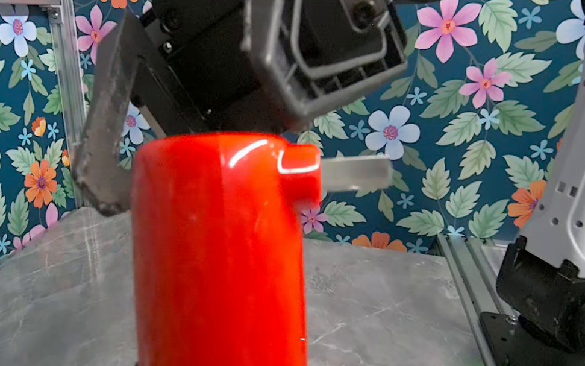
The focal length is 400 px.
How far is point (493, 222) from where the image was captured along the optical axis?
0.775m

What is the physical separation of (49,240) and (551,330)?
75.9 centimetres

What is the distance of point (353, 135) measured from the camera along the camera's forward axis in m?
0.749

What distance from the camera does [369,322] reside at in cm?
57.8

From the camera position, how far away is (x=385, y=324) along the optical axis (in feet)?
1.906

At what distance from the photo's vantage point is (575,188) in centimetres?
39.2

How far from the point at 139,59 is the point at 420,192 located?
688 millimetres

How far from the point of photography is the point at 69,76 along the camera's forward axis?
744mm

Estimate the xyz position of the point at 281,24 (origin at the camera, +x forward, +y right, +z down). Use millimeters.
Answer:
(102, -4, -37)

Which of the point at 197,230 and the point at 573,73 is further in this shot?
the point at 573,73

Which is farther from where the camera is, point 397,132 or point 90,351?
point 397,132

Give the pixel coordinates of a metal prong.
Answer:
(353,174)

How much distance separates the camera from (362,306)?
23.99 inches

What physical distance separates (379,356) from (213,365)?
1.642ft

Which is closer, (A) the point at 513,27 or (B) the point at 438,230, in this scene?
(A) the point at 513,27

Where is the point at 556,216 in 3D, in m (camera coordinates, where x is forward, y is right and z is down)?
(0.408, 0.235, 0.028)

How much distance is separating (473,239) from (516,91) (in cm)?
24.9

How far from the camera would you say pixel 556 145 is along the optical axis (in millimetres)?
720
